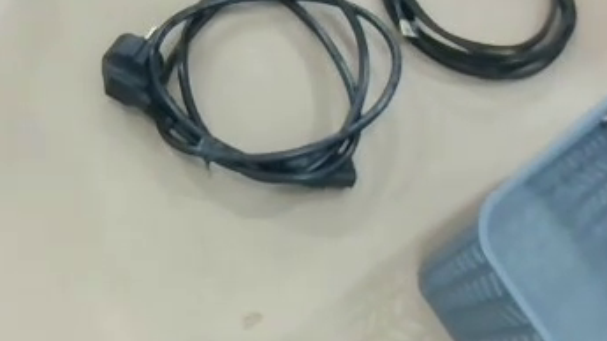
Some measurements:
Which side edge of the image is the black plug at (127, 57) close to, left or right?
(A) left (B) right
A
Sweeping your eyes across from the left edge, would the black plug be seen before or after the midpoint?
(A) before (B) after
A
